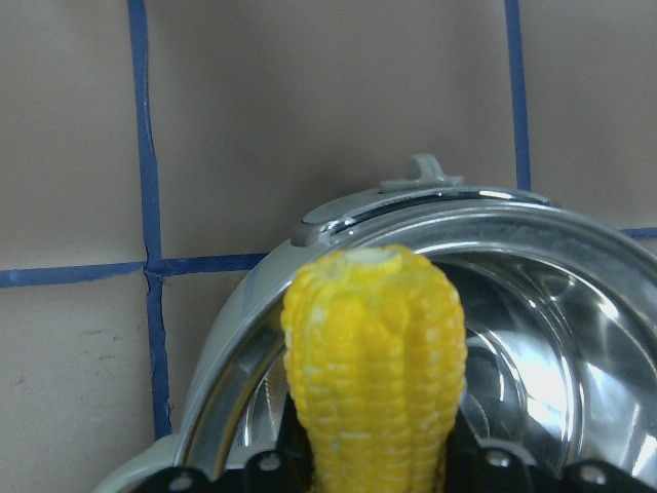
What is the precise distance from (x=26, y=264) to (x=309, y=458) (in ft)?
0.773

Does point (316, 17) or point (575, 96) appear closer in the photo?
point (316, 17)

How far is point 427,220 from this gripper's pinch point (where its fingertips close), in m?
0.074

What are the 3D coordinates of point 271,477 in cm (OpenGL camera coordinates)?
(-1.4, -5.4, -11.2)

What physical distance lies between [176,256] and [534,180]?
0.241 meters

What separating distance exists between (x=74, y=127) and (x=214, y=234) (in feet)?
0.335

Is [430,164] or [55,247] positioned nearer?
[430,164]

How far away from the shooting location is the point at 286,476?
0.368 feet

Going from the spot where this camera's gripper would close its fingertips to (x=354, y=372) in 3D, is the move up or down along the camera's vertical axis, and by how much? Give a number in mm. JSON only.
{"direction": "up", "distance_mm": 26}

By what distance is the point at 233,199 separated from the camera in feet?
0.971

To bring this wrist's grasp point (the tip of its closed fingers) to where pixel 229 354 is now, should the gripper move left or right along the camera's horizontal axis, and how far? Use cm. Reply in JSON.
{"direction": "left", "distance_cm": 4.8}

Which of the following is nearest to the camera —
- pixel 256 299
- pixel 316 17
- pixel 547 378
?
pixel 256 299

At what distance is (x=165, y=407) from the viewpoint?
0.971 feet

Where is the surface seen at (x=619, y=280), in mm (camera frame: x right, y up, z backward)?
(120, -14, -199)

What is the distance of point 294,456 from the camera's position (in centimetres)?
12.3

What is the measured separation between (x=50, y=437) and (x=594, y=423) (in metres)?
0.314

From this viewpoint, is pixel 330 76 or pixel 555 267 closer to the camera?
pixel 555 267

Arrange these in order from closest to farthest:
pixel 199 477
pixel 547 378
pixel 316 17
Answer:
pixel 199 477 → pixel 547 378 → pixel 316 17

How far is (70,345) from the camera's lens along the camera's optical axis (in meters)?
0.286

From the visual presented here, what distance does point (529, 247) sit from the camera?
19.0 centimetres

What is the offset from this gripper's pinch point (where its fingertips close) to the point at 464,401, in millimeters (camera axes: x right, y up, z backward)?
(65, -31, -115)

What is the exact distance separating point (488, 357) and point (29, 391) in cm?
27.2

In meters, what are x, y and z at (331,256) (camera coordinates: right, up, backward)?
(0.000, -0.002, -0.139)

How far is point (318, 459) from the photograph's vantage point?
130 mm

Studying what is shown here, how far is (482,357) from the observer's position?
0.275 metres

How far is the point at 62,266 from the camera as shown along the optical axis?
0.930 feet

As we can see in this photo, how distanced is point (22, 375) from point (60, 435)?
0.043m
